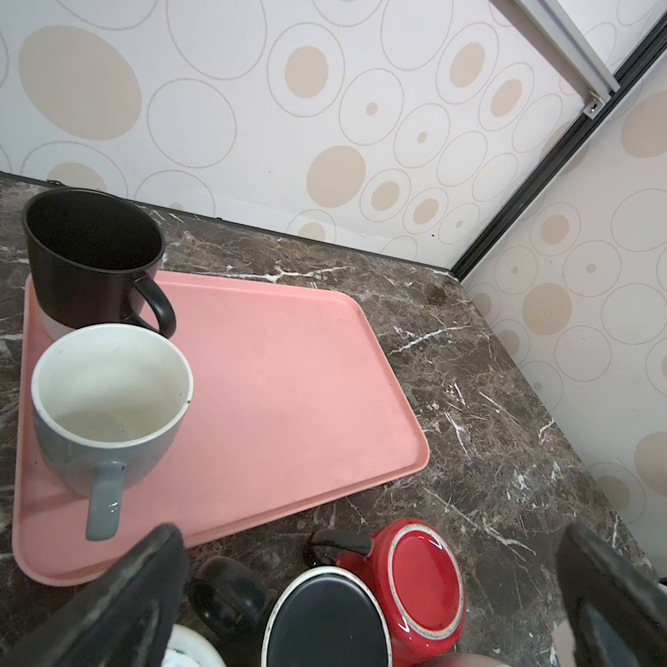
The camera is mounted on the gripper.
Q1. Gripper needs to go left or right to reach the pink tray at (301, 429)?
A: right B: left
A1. B: left

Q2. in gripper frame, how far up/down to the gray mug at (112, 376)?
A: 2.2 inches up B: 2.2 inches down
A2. B: 2.2 inches down

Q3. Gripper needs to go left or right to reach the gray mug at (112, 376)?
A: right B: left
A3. B: left

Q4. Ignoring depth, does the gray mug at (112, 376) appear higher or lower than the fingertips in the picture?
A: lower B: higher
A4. B: higher

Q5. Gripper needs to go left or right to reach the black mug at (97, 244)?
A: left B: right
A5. A: left

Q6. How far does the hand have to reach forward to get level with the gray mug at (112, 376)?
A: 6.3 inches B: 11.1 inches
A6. A: 6.3 inches

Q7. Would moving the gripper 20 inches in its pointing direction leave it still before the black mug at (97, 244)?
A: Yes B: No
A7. B: No

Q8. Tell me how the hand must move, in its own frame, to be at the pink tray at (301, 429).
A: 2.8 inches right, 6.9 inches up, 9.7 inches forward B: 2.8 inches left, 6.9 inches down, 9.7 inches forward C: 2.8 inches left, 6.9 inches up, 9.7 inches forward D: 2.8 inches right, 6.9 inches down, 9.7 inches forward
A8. B: 2.8 inches left, 6.9 inches down, 9.7 inches forward

